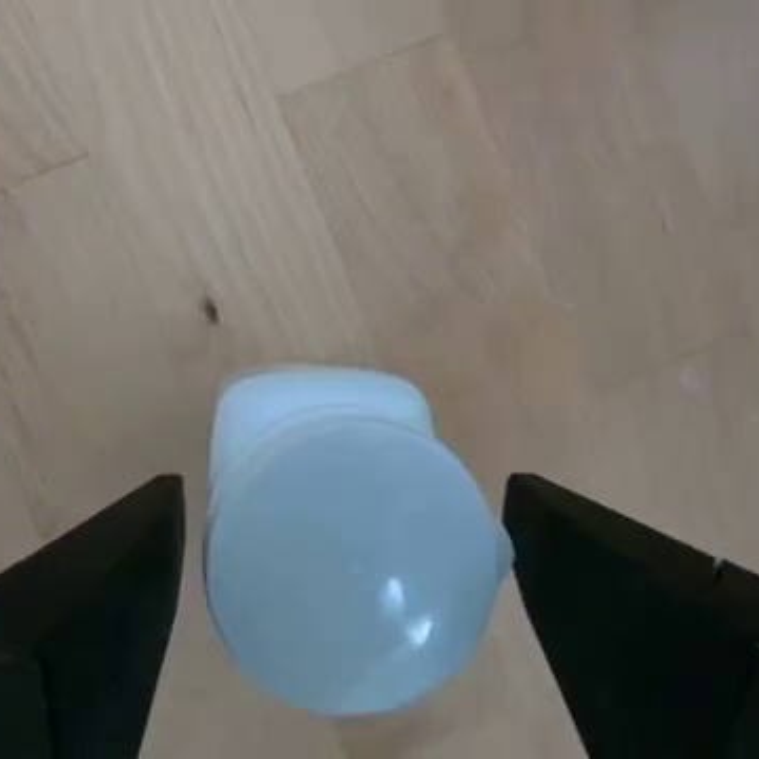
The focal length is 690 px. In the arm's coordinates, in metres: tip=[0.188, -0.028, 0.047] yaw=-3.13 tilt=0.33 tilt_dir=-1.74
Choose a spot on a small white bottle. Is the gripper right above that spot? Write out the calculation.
Small white bottle: pixel (351, 542)
Spot straight below the gripper: (345, 500)
Gap right in the picture ~ -0.004 m
Gap up in the picture ~ 0.000 m
Picture right, in the arm's axes = (cos(yaw), sin(yaw)) = (cos(-3.13), sin(-3.13)) = (-1.000, -0.012)
Picture up, in the arm's axes = (-sin(yaw), cos(yaw)) = (0.012, -1.000)
Move = gap right * picture right + gap up * picture up = -0.004 * (-1.000, -0.012) + 0.000 * (0.012, -1.000) = (0.004, 0.000) m
New position = tip + move = (0.188, -0.028) + (0.004, 0.000) = (0.192, -0.028) m
Length of the move = sqrt(0.004**2 + 0.000**2) = 0.004 m
Lined up (within 0.02 m)? 0.004 < 0.02, so yes
